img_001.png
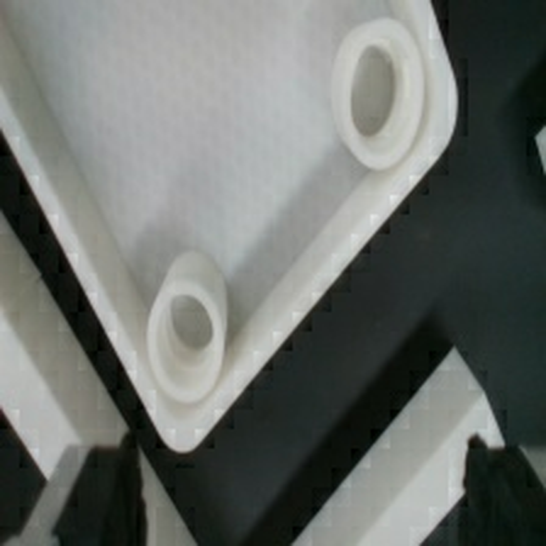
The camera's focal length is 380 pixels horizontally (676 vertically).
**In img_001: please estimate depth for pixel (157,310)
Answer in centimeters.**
16.9 cm

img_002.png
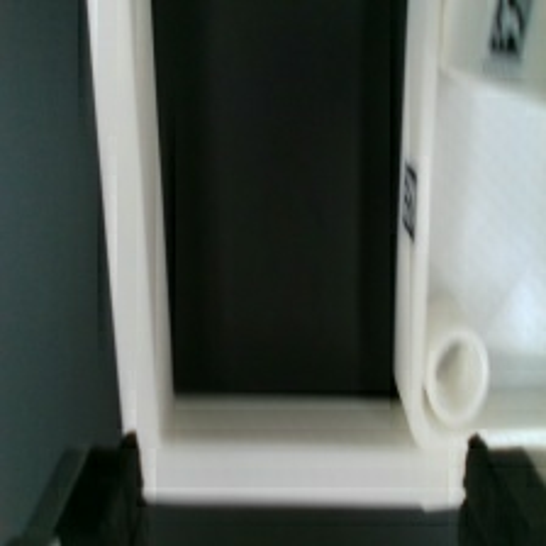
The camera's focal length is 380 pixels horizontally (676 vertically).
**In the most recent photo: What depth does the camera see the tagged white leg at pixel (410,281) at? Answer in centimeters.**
20.8 cm

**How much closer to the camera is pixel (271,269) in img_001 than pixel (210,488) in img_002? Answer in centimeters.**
3.2 cm

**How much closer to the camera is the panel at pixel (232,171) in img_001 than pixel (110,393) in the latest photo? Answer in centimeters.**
6.7 cm

